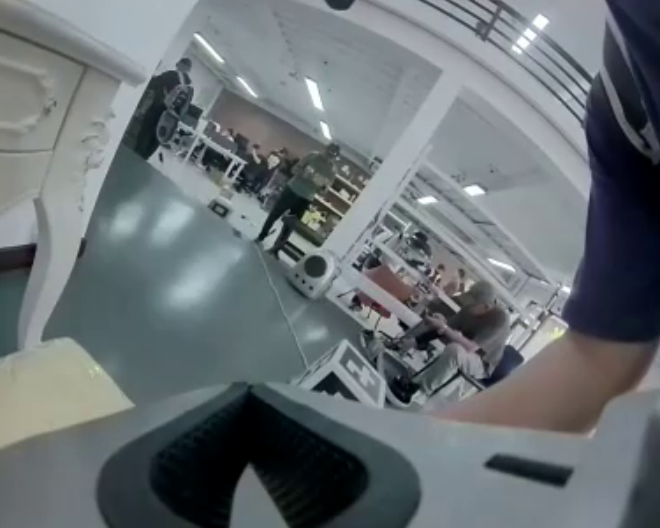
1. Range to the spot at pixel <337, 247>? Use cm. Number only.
236.4
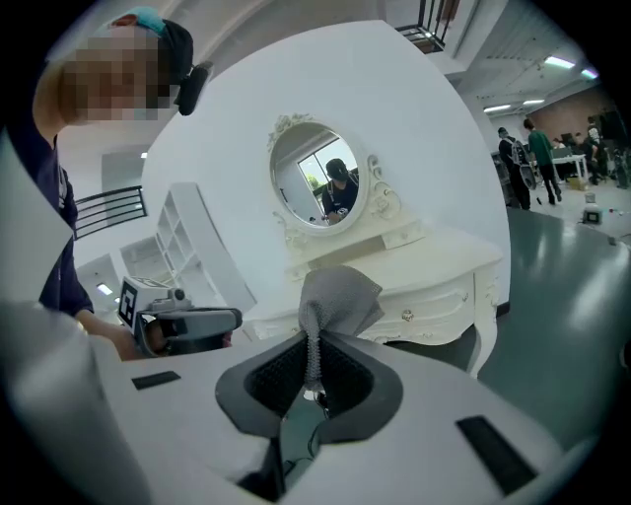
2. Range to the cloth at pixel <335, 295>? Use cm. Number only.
11.5
